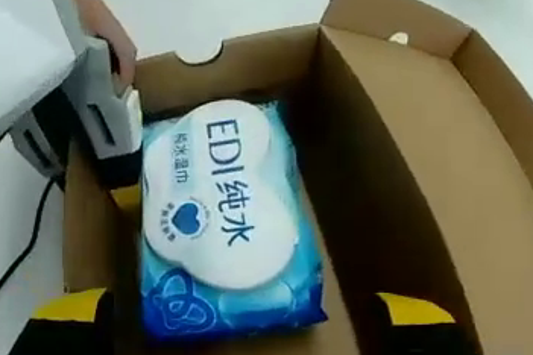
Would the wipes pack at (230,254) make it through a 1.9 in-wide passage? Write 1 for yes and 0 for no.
0
